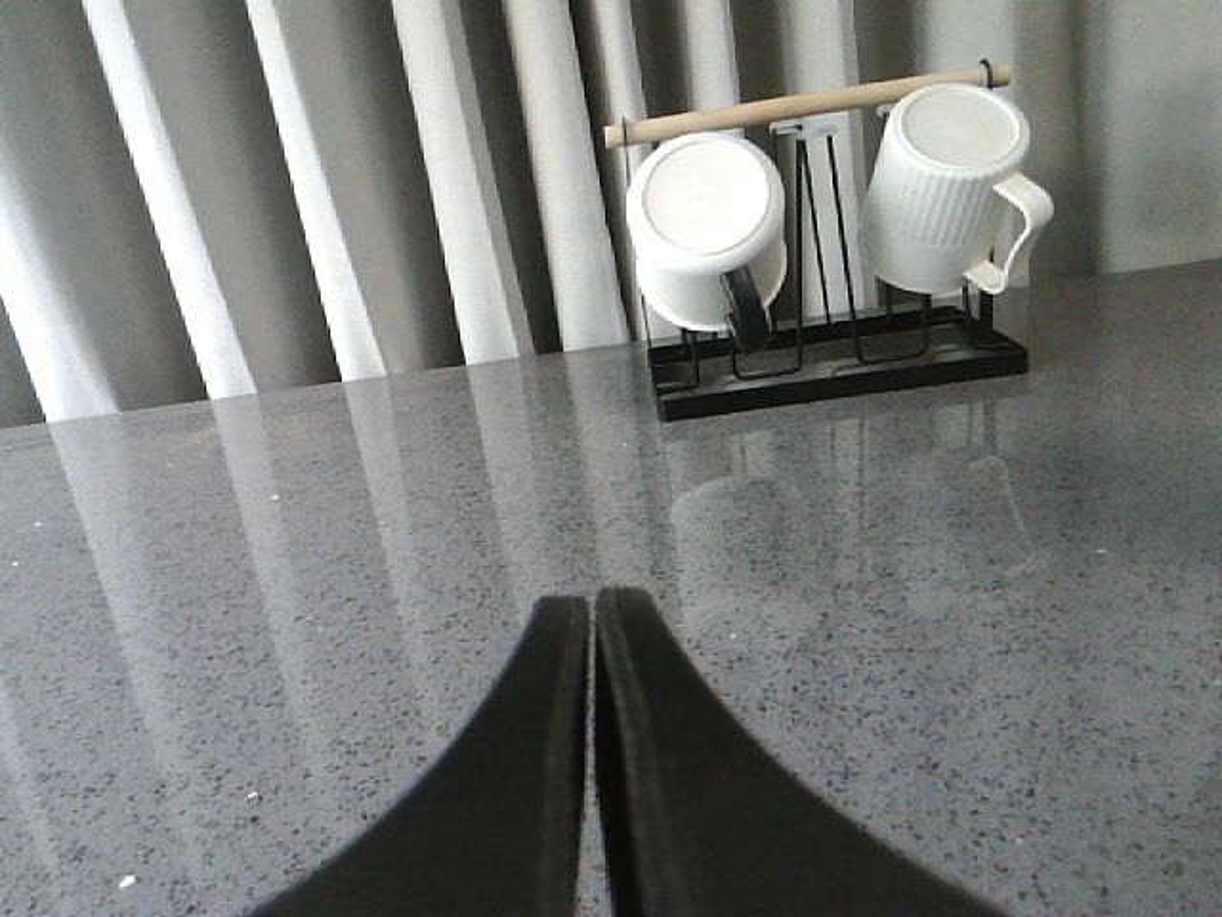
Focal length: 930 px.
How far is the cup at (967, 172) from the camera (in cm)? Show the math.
Actual size ≈ 11.8 cm
Edge pixels: (935, 293), (990, 91)
Size in the image = √((990 - 935)² + (293 - 91)²) = 209 px
Depth = focal length · actual size / size in the image = 930 · 11.8 / 209 = 52.5 cm
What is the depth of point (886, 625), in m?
0.341
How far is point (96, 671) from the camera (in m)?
0.395
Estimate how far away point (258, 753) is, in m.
0.324
